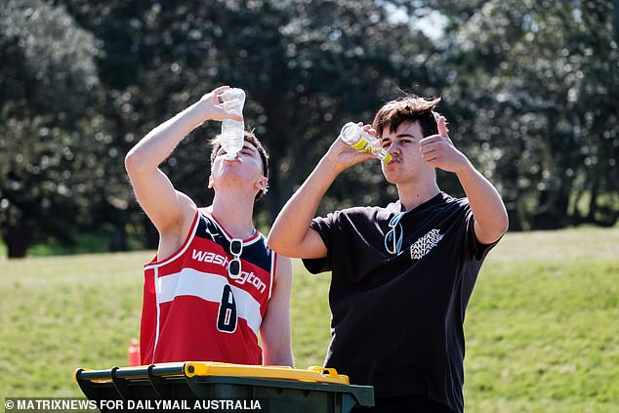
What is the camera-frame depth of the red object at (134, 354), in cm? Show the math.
Opposite edges: (132, 338), (134, 366)
Actual size across the view ≈ 19.3 cm
Size in the image = √((134 - 132)² + (366 - 338)²) = 28 px
Focal length ≈ 1750 px
Distance from the camera = focal length × actual size / size in the image = 1750 × 19.3 / 28 = 1206.2 cm
